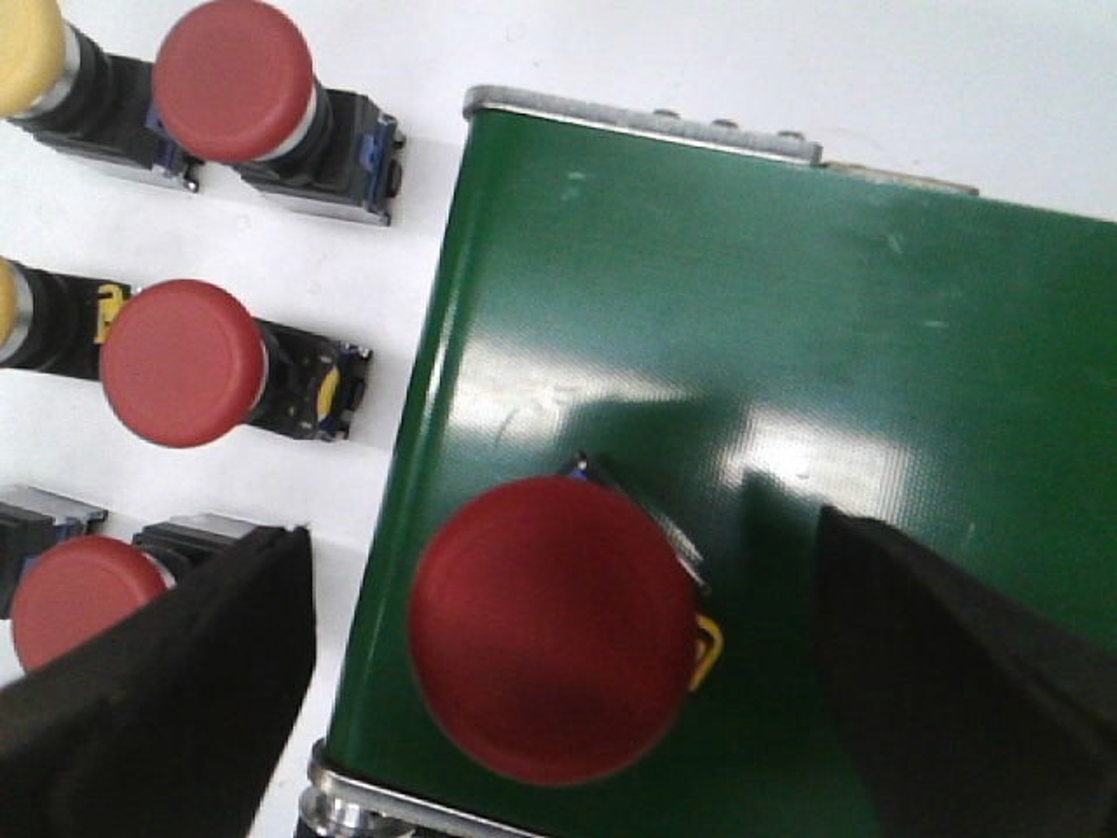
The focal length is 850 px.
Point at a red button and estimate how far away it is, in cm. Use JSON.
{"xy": [552, 627], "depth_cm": 10.8}
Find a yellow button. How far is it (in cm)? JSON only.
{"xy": [21, 53], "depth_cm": 20.4}
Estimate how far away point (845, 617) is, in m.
0.11
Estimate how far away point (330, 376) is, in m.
0.23
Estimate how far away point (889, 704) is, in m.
0.10
